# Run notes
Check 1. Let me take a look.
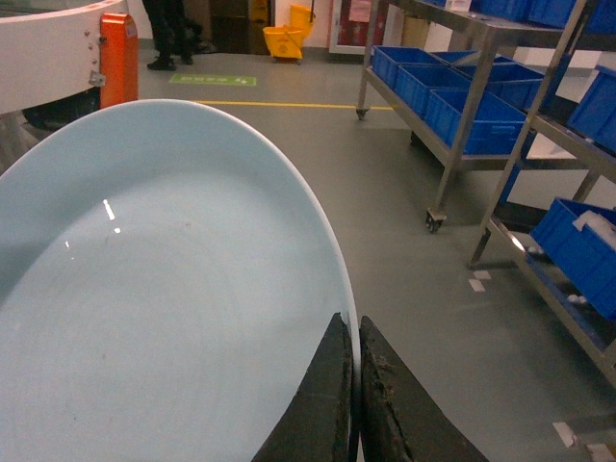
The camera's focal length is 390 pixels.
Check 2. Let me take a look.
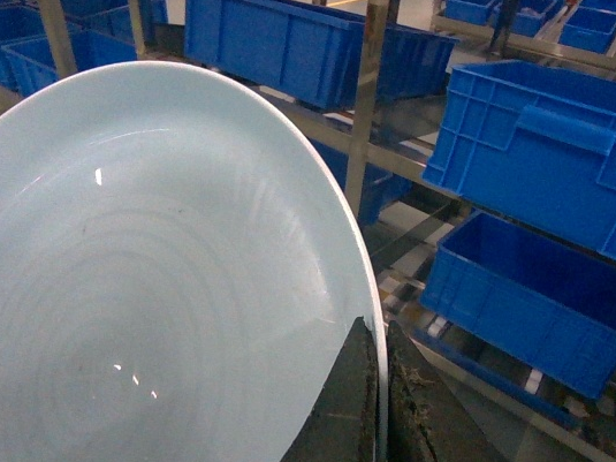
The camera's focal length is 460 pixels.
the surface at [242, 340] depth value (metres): 0.12
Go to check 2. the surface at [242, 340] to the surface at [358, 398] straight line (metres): 0.05
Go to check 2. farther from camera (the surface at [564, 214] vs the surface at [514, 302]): surface at [514, 302]
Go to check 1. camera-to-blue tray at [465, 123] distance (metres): 1.55
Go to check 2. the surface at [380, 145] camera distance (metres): 0.84
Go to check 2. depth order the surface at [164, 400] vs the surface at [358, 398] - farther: surface at [164, 400]
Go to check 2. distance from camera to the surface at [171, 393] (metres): 0.12
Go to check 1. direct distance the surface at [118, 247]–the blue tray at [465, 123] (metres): 1.63
